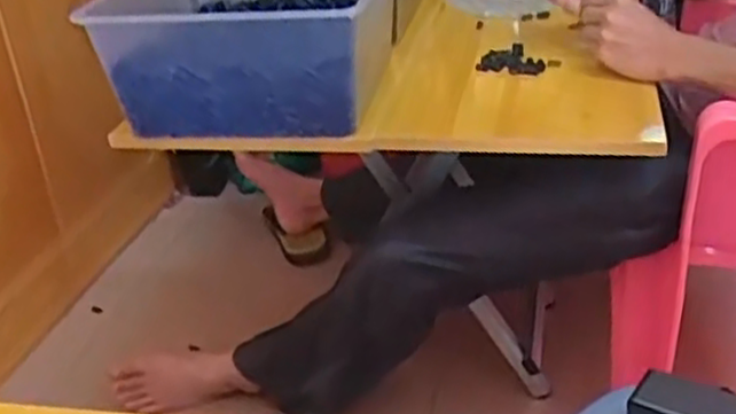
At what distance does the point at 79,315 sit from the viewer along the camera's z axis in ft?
5.14

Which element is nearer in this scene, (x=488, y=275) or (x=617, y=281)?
(x=488, y=275)

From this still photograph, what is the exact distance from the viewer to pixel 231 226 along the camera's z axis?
1.63 meters

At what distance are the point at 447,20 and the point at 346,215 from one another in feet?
1.79

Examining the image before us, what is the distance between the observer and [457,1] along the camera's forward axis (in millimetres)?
1276

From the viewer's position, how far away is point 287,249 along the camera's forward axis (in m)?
1.65

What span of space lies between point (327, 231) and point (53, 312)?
1.662ft

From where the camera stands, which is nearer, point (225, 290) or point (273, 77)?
point (273, 77)

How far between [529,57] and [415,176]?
207 millimetres

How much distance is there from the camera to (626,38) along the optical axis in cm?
93.0

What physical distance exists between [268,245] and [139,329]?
276 millimetres

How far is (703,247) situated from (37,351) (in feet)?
3.77

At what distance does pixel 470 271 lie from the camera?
1.00m

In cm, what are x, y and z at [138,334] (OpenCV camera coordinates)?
(-41.3, 22.9, 157.1)

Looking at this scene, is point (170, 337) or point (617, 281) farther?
point (170, 337)

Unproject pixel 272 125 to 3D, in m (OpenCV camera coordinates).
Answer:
(-0.100, -0.086, 0.896)

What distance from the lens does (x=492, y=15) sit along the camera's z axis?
1.24m

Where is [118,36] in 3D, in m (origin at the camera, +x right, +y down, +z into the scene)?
(-0.248, -0.171, 0.857)

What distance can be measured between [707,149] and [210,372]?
0.76 m

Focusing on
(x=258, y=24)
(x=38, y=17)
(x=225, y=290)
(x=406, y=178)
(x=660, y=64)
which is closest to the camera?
(x=258, y=24)

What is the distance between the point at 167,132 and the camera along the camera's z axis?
0.92 m

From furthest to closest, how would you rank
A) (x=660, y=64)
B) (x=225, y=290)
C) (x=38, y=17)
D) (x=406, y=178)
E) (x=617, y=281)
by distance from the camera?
(x=225, y=290), (x=38, y=17), (x=617, y=281), (x=406, y=178), (x=660, y=64)

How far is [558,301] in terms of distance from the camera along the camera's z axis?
4.653 feet
